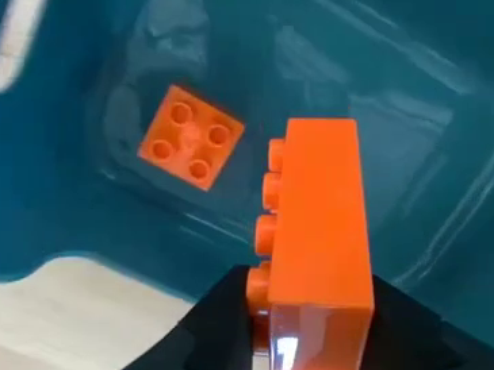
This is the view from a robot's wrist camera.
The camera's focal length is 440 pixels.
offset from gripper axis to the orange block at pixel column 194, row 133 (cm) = 3.5 to the left; 2.6 up
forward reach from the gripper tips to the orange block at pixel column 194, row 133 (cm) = 7.3
